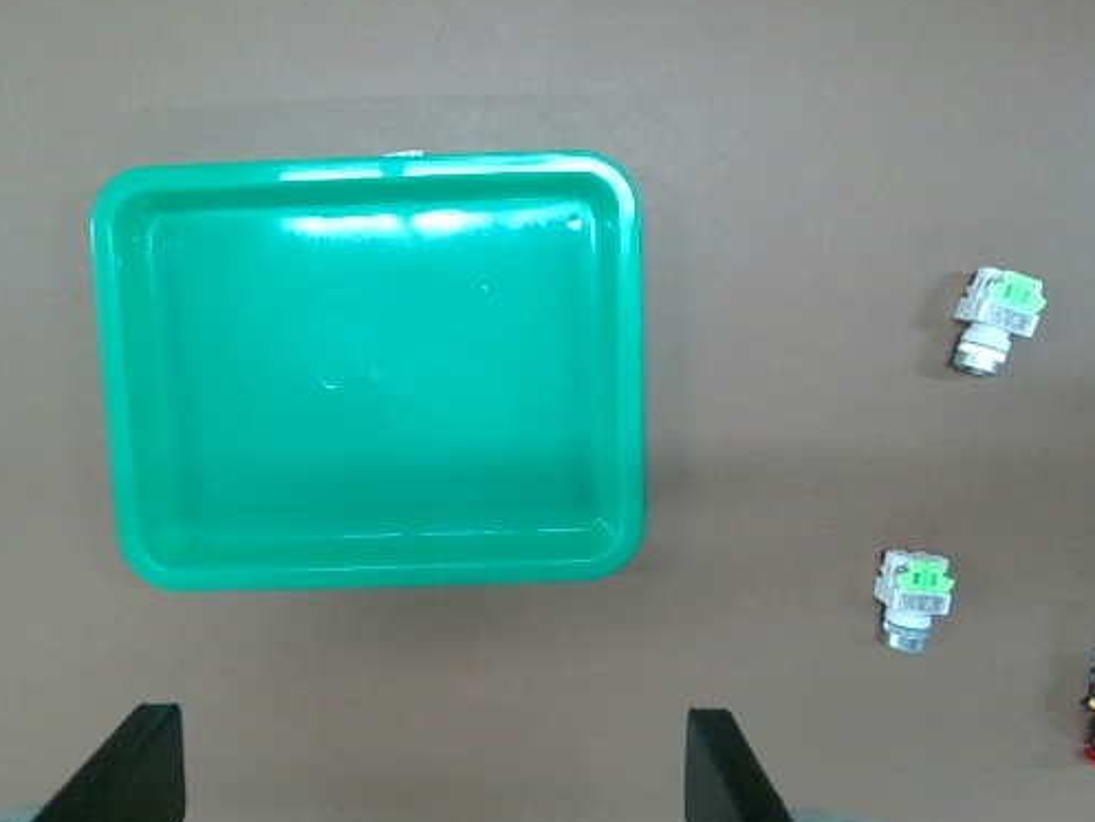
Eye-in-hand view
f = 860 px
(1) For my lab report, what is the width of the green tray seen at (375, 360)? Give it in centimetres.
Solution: about 33.1 centimetres
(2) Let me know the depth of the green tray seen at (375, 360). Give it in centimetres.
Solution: about 55.2 centimetres
